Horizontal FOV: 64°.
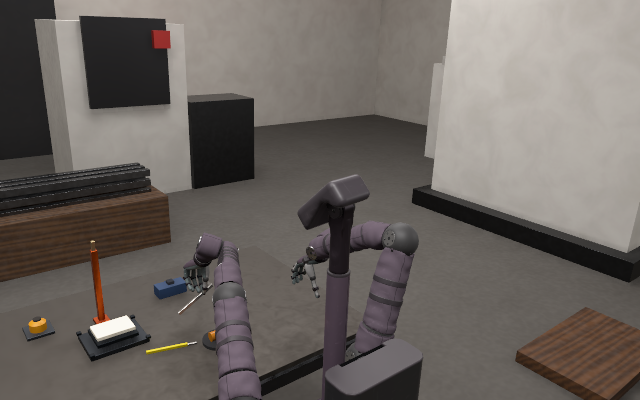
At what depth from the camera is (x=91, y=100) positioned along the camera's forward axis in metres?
5.201

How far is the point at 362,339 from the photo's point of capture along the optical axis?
54.45 inches

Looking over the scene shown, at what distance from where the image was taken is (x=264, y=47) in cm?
978.4

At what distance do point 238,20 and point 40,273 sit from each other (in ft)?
21.450

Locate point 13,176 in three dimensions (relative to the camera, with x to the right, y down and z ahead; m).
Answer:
(-3.878, -0.297, 6.476)

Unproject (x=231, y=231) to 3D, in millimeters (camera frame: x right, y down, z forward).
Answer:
(-867, 308, 5013)

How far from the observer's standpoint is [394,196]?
20.440 ft

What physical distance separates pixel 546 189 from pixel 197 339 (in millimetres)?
4019

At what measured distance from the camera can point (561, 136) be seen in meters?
4.657

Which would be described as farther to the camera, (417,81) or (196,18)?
(417,81)

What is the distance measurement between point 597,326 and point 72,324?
10.552 ft

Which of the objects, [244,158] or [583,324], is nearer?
[583,324]

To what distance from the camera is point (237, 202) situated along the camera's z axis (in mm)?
5828

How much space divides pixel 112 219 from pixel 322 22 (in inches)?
292.96

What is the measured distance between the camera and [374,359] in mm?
1098

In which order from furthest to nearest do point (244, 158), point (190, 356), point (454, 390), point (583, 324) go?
point (244, 158)
point (583, 324)
point (454, 390)
point (190, 356)

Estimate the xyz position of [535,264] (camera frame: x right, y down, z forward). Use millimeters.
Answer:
(1908, 571, 4533)

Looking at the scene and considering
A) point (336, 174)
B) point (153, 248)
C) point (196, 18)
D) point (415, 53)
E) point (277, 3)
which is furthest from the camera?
point (415, 53)

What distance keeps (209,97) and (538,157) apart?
3840 mm

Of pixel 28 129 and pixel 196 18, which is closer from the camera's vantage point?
pixel 28 129

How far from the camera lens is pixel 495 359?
3198 millimetres

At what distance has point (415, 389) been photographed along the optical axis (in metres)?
1.122

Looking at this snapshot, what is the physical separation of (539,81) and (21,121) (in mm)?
6706
